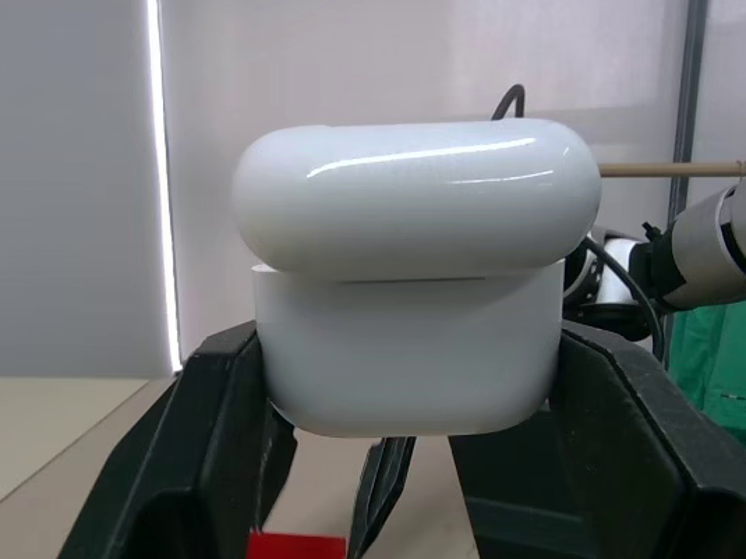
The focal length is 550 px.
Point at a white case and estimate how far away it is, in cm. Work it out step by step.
Location: (414, 275)
Edges: (413, 125), (424, 435)
Apparent size = √((424 − 413)² + (435 − 125)²) = 310 px
Physical size ≈ 4.8 cm
Distance from the camera = focal length × physical size / apparent size = 550 × 4.8 / 310 = 8.5 cm
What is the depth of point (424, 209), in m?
0.07
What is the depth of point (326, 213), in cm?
7.2
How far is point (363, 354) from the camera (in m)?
0.09
